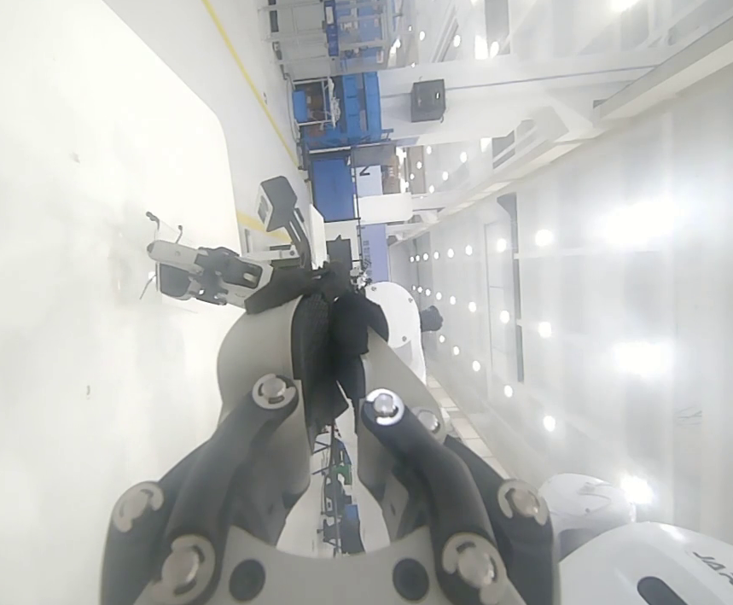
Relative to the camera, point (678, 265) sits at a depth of 5.82 meters.
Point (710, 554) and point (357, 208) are 7.57 meters apart.
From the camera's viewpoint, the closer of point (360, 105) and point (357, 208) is point (360, 105).
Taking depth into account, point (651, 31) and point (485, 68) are 2.25 meters apart.
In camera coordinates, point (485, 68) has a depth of 6.56 meters.
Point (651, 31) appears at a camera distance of 5.92 meters.
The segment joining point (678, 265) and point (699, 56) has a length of 2.73 meters.
